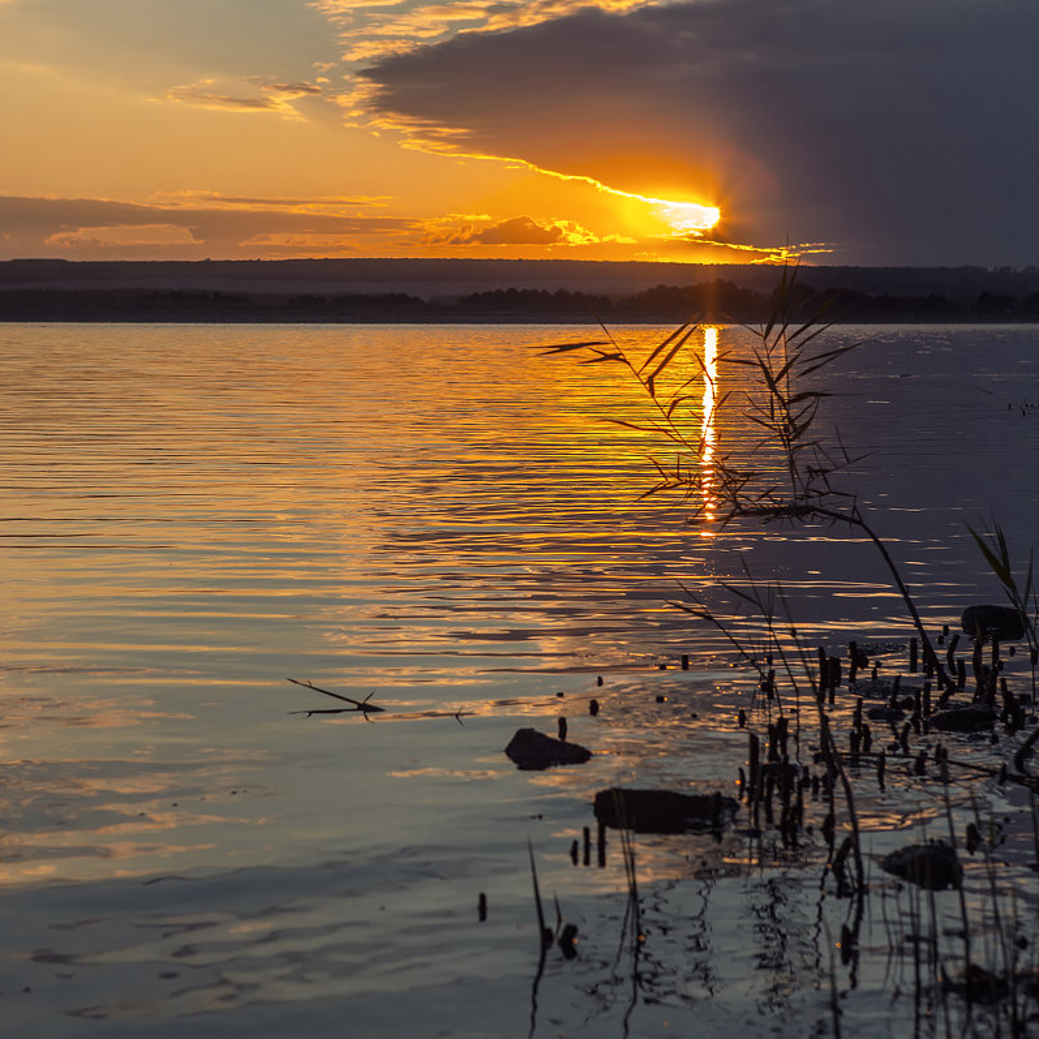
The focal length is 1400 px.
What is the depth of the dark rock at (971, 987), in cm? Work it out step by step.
Edge pixels: (943, 974), (999, 1001)
True size ≈ 26.4 cm
Size in the image = √((999 − 943)² + (1001 − 974)²) = 62 px
Depth = focal length × true size ÷ size in the image = 1400 × 26.4 ÷ 62 = 596.1 cm
